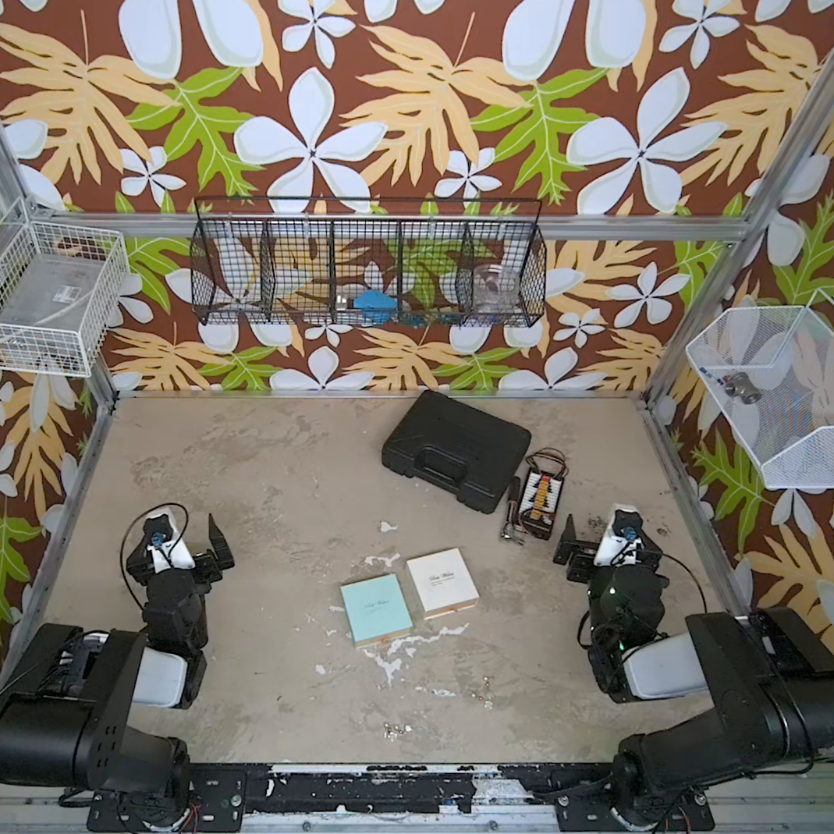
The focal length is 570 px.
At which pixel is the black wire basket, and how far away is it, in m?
(309, 263), 0.994 m
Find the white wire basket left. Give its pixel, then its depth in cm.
(40, 299), 86.3 cm
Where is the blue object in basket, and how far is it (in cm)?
(375, 306), 95.6 cm
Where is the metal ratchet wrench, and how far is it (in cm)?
(512, 531), 100.3 cm
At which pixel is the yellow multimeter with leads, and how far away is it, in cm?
(548, 466), 111.1 cm
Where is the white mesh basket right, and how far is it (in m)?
(815, 404), 0.828 m
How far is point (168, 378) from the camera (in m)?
1.244
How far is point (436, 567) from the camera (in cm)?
94.4
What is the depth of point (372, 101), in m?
0.817
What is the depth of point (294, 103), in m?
0.820
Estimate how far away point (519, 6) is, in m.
0.728
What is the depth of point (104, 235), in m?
0.928
